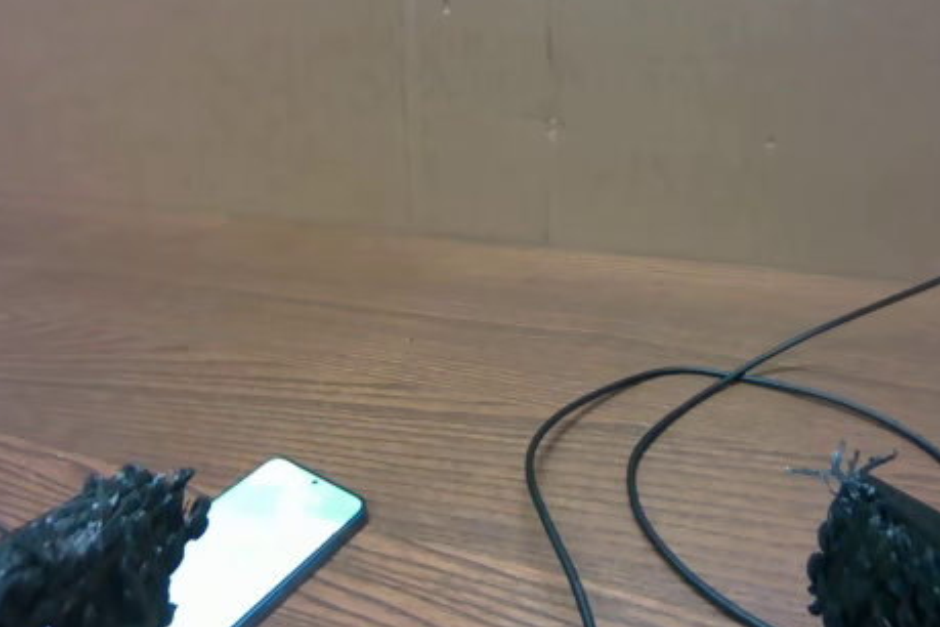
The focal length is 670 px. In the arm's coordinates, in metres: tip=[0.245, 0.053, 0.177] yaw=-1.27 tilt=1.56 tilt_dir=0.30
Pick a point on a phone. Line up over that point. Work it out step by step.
Phone: pixel (285, 517)
Where the gripper would land: below the image
Error right in the image ~ -0.118 m
Error up in the image ~ 0.179 m
Image right, in the arm's axes = (cos(yaw), sin(yaw)) = (cos(-1.27), sin(-1.27)) = (0.296, -0.955)
Image up, in the arm's axes = (-sin(yaw), cos(yaw)) = (0.955, 0.296)
Move = error right * image right + error up * image up = -0.118 * (0.296, -0.955) + 0.179 * (0.955, 0.296) = (0.136, 0.166) m
Target = tip + move = (0.245, 0.053) + (0.136, 0.166) = (0.381, 0.219) m
Length of the move = sqrt(0.136**2 + 0.166**2) = 0.215 m
Lined up to begin with (within 0.02 m)? 0.215 >= 0.02, so no
